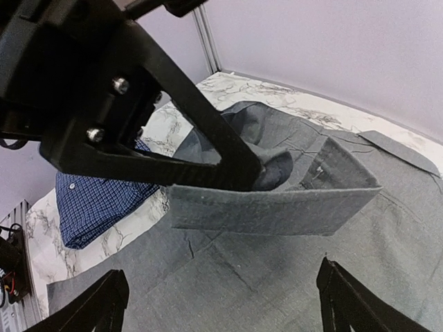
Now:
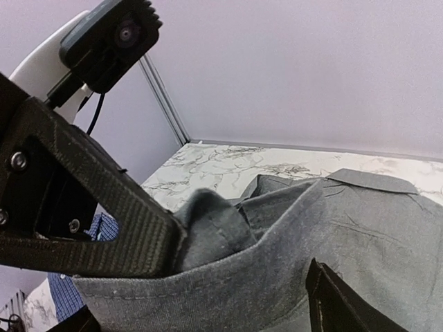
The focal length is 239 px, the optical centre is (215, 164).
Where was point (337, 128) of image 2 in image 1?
[375, 91]
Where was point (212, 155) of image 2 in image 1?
[243, 87]
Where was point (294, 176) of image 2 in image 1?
[325, 124]
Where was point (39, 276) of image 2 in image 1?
[47, 186]
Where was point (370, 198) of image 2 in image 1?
[395, 166]
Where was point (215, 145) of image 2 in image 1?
[248, 79]
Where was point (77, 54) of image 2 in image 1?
moved
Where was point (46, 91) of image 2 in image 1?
moved
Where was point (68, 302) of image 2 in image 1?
[74, 213]
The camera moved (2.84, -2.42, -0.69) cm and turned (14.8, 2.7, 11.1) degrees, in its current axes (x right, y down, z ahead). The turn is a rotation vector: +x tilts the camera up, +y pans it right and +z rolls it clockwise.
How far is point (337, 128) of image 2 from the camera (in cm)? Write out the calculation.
In image 1: (375, 91)
Lens distortion: too large to triangulate
Estimated depth ≈ 45.2 cm
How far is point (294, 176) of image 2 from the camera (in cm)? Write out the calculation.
In image 1: (325, 124)
Lens distortion: too large to triangulate
Estimated depth ≈ 44.9 cm
